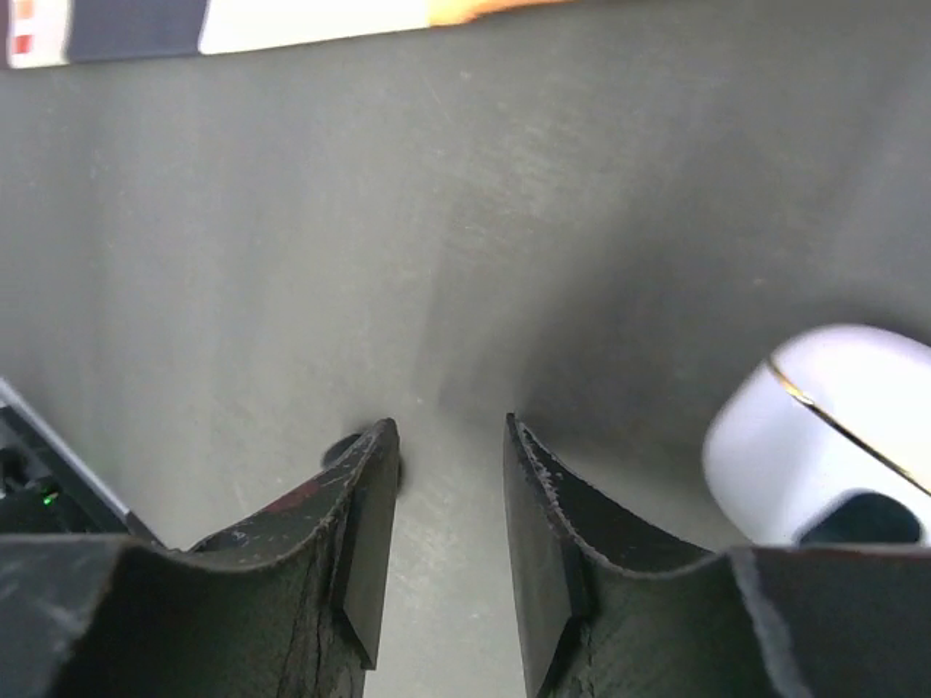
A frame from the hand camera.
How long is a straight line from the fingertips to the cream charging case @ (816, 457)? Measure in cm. roughly 8.4 cm
